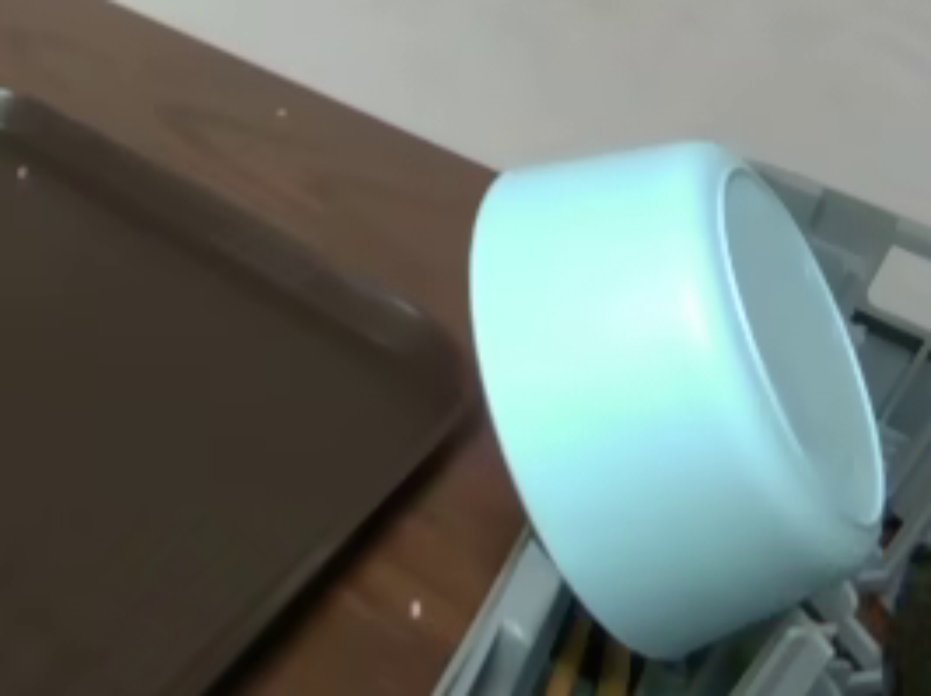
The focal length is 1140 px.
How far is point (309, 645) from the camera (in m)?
0.32
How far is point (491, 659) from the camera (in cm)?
20.7
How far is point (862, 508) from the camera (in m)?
0.23
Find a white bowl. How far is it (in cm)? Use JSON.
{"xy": [666, 365], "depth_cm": 21.3}
